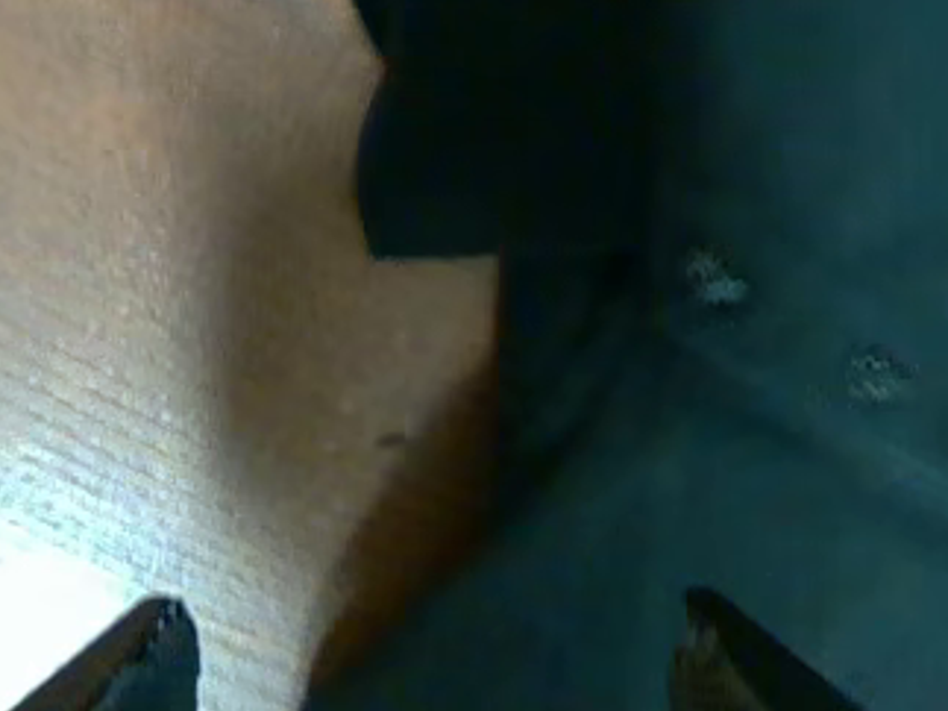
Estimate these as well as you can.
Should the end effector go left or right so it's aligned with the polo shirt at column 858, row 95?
right
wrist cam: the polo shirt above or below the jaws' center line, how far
up by 2.8 cm
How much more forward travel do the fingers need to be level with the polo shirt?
approximately 11.2 cm
